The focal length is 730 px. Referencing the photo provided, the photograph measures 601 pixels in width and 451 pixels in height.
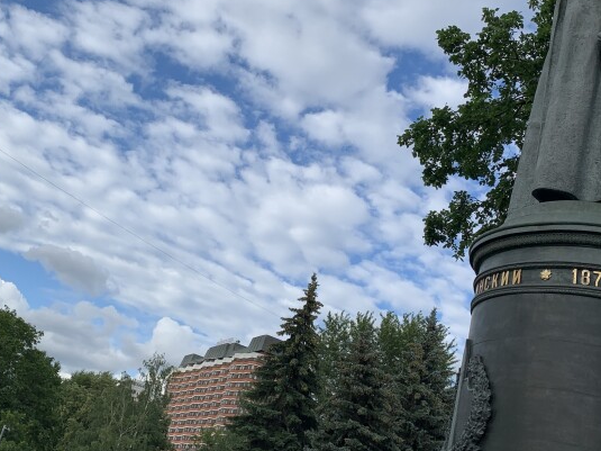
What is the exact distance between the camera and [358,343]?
2979 centimetres

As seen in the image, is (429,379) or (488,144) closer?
(488,144)

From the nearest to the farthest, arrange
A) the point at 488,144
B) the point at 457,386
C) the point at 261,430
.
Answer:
1. the point at 457,386
2. the point at 488,144
3. the point at 261,430

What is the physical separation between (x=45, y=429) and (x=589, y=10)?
61.4 m

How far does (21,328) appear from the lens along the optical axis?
56509 millimetres

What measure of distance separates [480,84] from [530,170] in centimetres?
1011

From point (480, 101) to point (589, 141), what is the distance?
9.64 m

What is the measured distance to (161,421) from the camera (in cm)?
5016

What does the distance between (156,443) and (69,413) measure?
86.8ft

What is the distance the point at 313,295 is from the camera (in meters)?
33.8

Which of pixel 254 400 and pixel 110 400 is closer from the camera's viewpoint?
pixel 254 400

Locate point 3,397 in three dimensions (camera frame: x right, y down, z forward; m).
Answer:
(-21.44, 12.42, 52.19)

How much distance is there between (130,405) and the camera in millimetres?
47859

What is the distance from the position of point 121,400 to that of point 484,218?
36745 mm

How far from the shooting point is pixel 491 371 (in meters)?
5.54

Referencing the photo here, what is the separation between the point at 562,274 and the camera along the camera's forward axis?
5.47 metres

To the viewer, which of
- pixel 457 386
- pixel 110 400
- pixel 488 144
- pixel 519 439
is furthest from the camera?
pixel 110 400

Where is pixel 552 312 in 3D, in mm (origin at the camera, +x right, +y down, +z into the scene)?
(1803, 618, 5378)

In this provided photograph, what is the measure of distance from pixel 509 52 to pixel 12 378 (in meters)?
48.1

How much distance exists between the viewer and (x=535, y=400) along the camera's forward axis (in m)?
5.19

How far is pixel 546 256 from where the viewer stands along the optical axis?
18.3 ft

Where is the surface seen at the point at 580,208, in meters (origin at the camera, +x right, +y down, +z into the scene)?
(2.19, -0.14, 5.85)

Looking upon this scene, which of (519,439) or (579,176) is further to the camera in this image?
(579,176)
